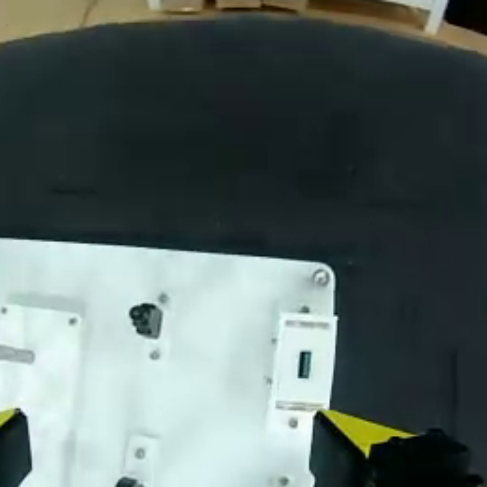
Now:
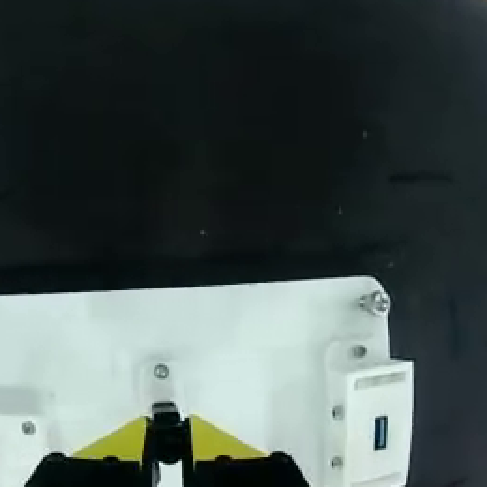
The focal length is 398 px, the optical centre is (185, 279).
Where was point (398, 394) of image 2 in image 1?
[321, 337]
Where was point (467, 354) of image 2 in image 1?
[416, 343]
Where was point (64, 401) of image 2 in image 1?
[99, 310]
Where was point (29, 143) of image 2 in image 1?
[114, 157]
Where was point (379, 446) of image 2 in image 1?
[302, 375]
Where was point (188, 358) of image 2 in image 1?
[182, 295]
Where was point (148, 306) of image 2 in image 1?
[165, 259]
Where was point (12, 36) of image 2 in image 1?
[113, 88]
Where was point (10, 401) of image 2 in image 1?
[66, 305]
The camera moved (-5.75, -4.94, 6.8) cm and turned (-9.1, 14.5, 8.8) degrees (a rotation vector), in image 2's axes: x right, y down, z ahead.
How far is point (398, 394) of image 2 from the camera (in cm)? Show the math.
Match in image 1: (321, 337)
Lens distortion: too large to triangulate
Depth ≈ 12.3 cm
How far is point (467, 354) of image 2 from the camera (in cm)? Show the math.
Match in image 1: (416, 343)
Lens distortion: too large to triangulate
Depth ≈ 15.3 cm
